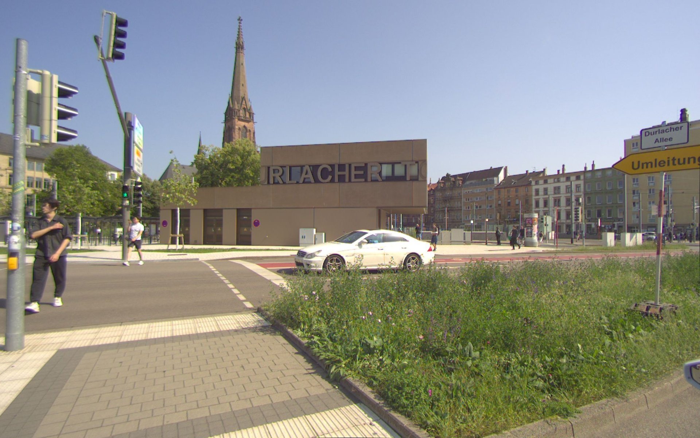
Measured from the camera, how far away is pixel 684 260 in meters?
10.5

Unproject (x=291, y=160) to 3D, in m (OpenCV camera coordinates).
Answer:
(-4.75, -4.52, 27.71)

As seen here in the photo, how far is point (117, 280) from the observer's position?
28.9 ft

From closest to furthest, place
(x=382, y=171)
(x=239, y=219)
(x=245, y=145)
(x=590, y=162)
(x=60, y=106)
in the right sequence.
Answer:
(x=60, y=106), (x=590, y=162), (x=382, y=171), (x=239, y=219), (x=245, y=145)

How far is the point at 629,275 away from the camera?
32.1 ft

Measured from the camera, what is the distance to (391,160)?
26361 millimetres

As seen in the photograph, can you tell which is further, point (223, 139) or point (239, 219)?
point (223, 139)

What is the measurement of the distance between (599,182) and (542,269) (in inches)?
98.7

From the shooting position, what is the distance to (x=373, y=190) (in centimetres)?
2630

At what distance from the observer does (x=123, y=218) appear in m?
15.6

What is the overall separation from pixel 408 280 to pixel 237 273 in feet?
21.1

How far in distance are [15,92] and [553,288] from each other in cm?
758

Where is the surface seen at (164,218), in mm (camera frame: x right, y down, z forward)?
(-15756, -229, 29998)

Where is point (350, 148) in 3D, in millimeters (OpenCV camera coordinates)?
(-176, -5208, 26739)

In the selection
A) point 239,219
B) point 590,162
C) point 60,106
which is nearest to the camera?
point 60,106

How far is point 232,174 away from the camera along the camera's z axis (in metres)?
76.8

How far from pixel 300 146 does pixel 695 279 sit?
2345 cm

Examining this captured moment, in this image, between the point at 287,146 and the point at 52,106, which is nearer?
the point at 52,106

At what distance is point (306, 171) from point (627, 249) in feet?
77.7

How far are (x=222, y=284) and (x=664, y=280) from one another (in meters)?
11.0

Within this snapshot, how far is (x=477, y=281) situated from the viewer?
6.35 metres

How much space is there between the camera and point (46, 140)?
427 centimetres

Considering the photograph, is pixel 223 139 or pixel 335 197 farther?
pixel 223 139
